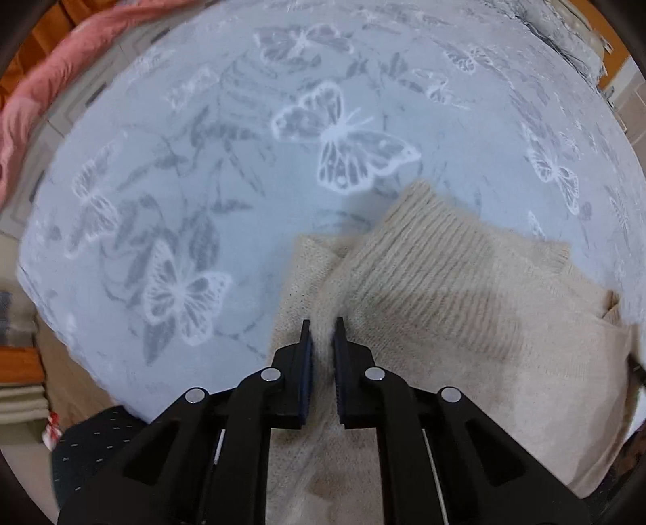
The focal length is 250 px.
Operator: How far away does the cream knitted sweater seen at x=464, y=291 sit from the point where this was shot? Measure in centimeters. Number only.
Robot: 13.6
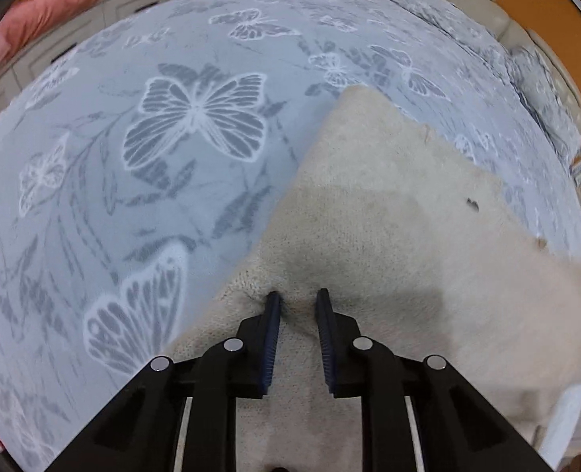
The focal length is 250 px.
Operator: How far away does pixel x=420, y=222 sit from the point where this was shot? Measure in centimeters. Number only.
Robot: 17.1
